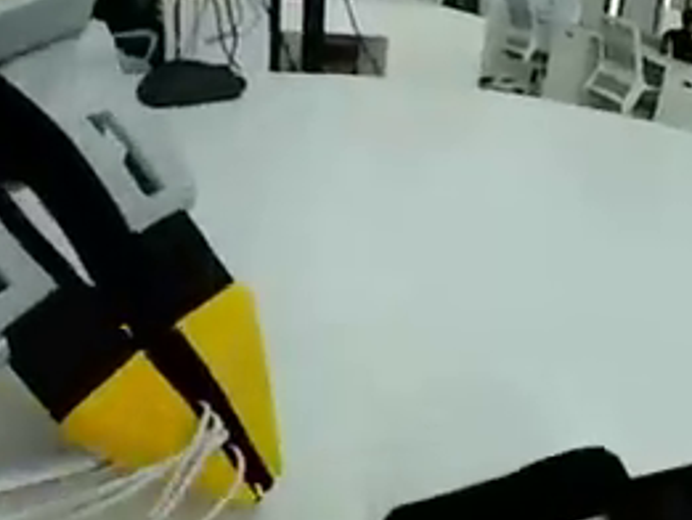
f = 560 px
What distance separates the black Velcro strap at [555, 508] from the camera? 12.1 centimeters
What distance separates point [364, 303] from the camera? 23.1 centimeters
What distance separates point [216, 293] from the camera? 13.7 centimeters
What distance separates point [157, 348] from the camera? 13.1 centimeters
